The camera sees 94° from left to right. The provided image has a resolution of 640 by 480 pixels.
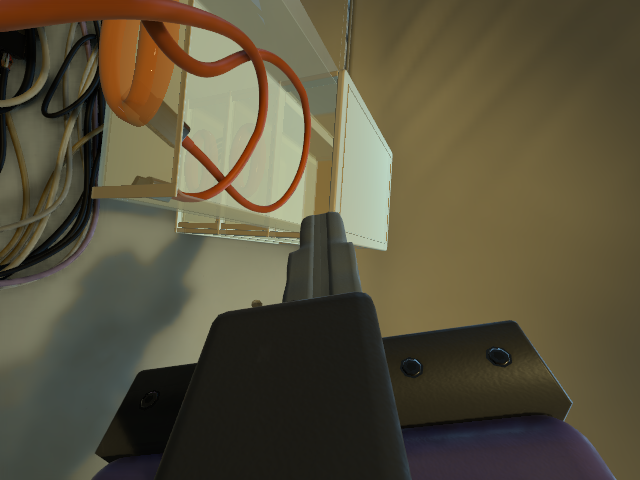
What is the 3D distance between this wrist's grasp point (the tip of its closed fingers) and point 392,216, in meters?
0.580

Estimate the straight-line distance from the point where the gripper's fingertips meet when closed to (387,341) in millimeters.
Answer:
92

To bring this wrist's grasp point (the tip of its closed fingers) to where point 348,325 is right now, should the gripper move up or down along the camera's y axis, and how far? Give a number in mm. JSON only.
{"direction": "down", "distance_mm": 16}

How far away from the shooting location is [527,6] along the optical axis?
2.113 ft

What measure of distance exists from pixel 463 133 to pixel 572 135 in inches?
7.67

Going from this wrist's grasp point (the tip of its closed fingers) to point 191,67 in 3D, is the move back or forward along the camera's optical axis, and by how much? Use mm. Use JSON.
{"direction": "back", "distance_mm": 43}

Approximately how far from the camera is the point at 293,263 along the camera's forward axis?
11.9 cm

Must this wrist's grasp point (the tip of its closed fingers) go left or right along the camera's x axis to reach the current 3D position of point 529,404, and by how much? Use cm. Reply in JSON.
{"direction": "right", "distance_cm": 3.5}

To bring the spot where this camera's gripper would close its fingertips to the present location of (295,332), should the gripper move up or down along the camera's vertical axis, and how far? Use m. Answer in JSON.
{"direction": "down", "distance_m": 0.018}

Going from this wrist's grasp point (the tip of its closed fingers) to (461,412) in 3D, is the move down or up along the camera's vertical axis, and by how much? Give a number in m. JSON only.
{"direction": "down", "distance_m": 0.034}

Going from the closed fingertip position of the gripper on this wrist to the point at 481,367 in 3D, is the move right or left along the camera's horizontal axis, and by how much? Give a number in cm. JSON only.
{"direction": "right", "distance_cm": 3.0}

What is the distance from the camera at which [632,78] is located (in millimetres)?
561

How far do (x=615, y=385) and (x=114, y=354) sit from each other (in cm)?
75.6

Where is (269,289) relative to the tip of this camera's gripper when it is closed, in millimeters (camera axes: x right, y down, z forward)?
(-87, 85, 345)

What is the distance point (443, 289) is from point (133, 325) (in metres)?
0.572

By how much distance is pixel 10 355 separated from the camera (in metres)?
0.210

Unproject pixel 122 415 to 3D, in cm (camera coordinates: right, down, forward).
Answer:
(-4.5, 4.0, 6.9)

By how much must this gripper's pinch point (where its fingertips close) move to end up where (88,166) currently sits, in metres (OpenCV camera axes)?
(-0.187, -0.057, 0.082)

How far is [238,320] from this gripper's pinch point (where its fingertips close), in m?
0.106

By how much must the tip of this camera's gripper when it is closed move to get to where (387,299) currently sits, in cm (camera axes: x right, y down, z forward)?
(15.3, 14.0, 53.7)
